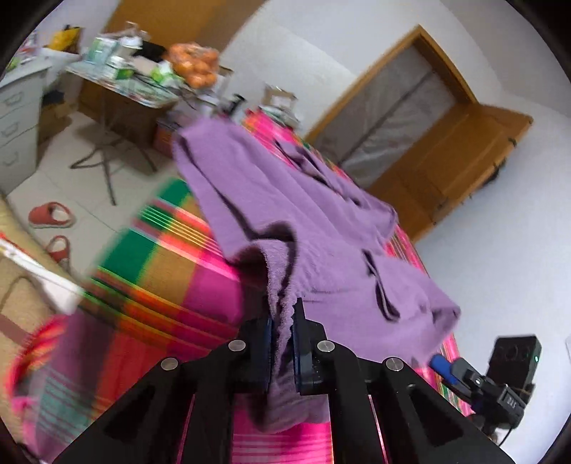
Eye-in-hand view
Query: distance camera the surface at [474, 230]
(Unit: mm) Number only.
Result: 1030
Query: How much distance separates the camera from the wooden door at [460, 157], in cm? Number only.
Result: 107.2
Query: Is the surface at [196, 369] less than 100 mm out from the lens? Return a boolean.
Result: True
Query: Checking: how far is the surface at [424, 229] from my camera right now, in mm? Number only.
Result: 1131
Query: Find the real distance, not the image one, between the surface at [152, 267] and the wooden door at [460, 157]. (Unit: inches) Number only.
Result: 67.8
